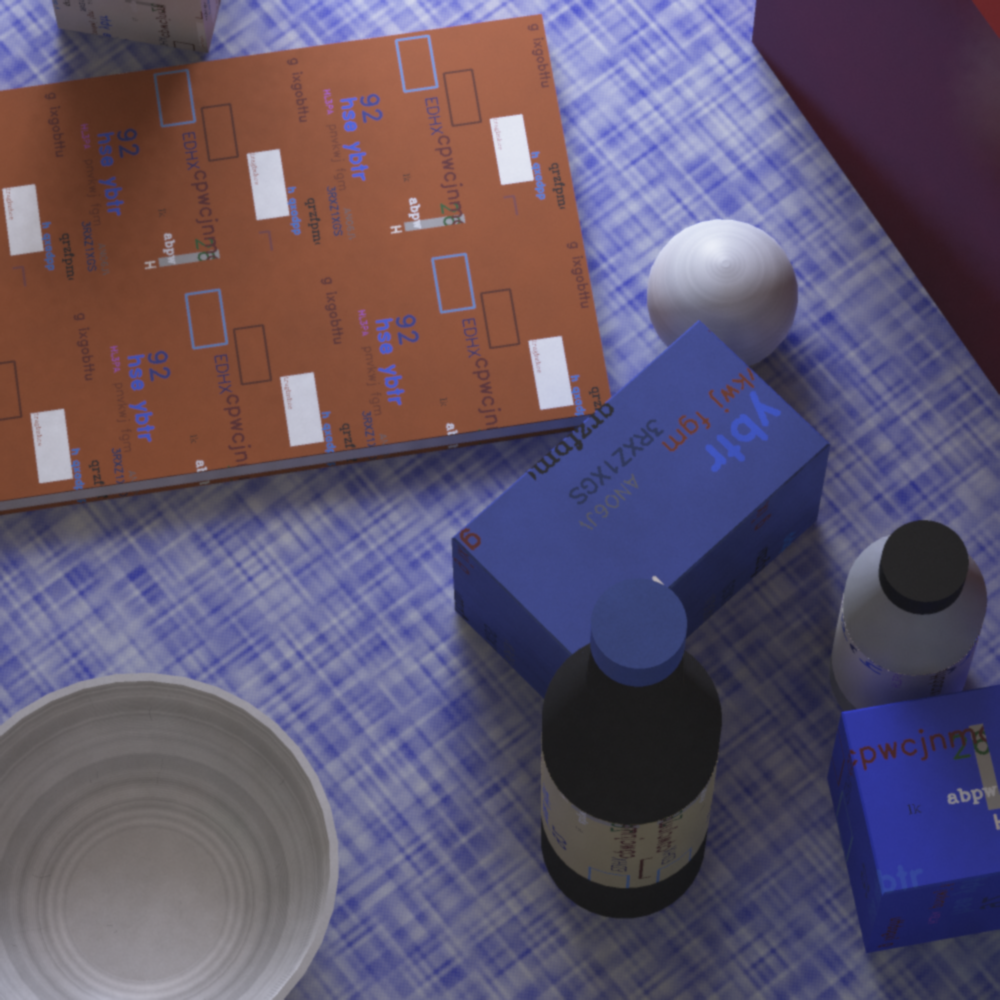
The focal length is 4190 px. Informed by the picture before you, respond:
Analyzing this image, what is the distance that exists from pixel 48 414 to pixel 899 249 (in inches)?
13.00

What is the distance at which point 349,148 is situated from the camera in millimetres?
1607

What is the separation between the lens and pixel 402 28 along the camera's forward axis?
1.64m

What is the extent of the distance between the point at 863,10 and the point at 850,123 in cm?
8.5

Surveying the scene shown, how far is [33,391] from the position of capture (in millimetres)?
1570

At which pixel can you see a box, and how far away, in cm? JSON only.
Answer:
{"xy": [642, 506], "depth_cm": 148.5}

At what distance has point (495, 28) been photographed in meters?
1.62

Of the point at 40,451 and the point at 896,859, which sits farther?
the point at 40,451

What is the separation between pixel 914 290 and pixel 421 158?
0.20 metres

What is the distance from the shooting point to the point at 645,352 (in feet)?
5.22

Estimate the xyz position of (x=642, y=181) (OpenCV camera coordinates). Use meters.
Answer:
(0.055, -0.123, 1.617)

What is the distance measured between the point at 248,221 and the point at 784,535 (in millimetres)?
239

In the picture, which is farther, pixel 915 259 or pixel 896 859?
pixel 915 259

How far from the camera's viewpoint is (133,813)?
1519mm

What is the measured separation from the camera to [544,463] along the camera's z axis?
1.49m

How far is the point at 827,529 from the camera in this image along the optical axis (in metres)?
1.56

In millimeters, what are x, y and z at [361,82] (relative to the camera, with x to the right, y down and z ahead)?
(-54, -161, 1617)

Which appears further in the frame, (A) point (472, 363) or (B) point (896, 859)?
(A) point (472, 363)
